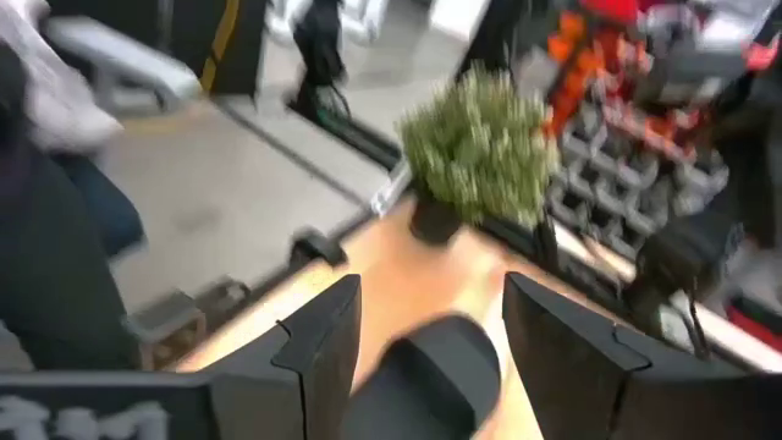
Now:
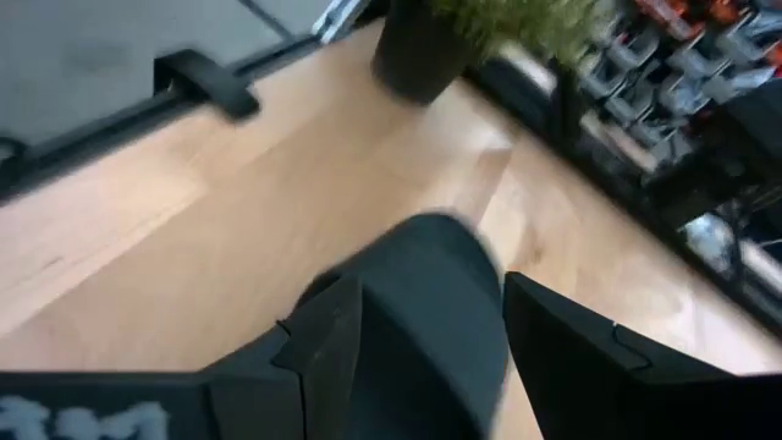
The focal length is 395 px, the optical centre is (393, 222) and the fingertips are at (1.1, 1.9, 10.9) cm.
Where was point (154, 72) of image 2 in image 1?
[292, 250]
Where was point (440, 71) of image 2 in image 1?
[452, 225]
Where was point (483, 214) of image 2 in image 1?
[489, 314]
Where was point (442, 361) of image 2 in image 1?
[455, 382]
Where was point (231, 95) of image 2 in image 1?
[332, 254]
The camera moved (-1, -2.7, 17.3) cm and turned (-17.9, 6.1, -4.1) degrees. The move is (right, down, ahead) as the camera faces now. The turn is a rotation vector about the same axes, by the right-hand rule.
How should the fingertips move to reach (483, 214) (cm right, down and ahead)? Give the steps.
Same point in image 1: (489, 314)
Lens distortion: small
Corrected for the turn = (489, 314) rotated by (17.9, -6.1, 4.1) degrees = (441, 193)
Disparity in x = 441 - 483 = -42 px
Pixels from centre = 441 - 393 = 48 px
Depth = (focal length * move right - pixels from centre * move ahead) / disparity = (395 * (-1) - 48 * 17.3) / (-42) = (-395 - 830.4) / (-42) = -1225.4 / (-42) = 29.2 cm
Right of the camera = (x - centre x) * depth / focal length = (483 - 393) * 29.2 / 395 = 6.7 cm
Down from the camera = (y - centre y) * depth / focal length = (214 - 222) * 29.2 / 395 = -0.6 cm
Offset = (right, down, depth) - fingertips = (6.7, -0.6, 29.2) - (1.1, 1.9, 10.9) = (5.6, -2.5, 18.3) cm
If I closed now, would that point be between the fingertips? no
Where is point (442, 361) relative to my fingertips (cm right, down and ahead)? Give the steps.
Same point in image 1: (455, 382)
Lens distortion: small
Corrected for the turn = (455, 382) rotated by (17.9, -6.1, 4.1) degrees = (403, 252)
Disparity in y = 252 - 361 = -109 px
Pixels from centre = 252 - 222 = 30 px
Depth = (focal length * move down - pixels from centre * move ahead) / disparity = (395 * (-2.7) - 30 * 17.3) / (-109) = (-1066.5 - 519) / (-109) = -1585.5 / (-109) = 14.5 cm
Right of the camera = (x - centre x) * depth / focal length = (442 - 393) * 14.5 / 395 = 1.8 cm
Down from the camera = (y - centre y) * depth / focal length = (361 - 222) * 14.5 / 395 = 5.1 cm
Offset = (right, down, depth) - fingertips = (1.8, 5.1, 14.5) - (1.1, 1.9, 10.9) = (0.7, 3.2, 3.6) cm
If I closed now, would that point be between the fingertips? no
